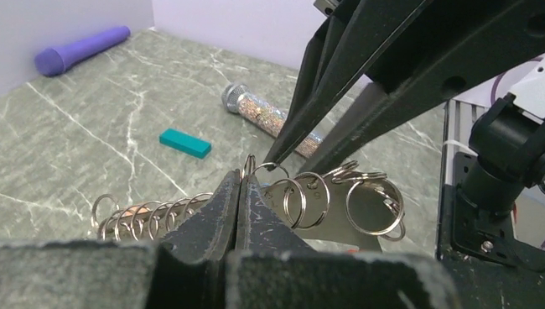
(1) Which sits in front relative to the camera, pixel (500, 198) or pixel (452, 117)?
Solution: Pixel (500, 198)
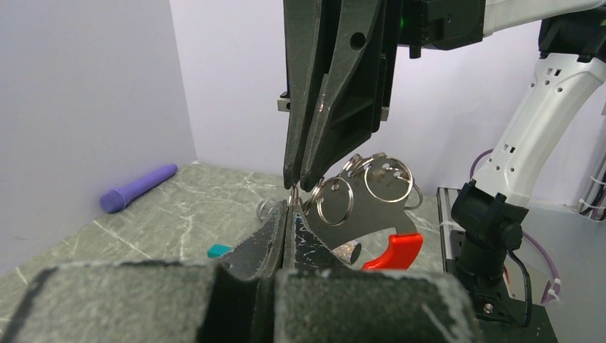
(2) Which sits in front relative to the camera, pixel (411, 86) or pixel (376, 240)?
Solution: Pixel (376, 240)
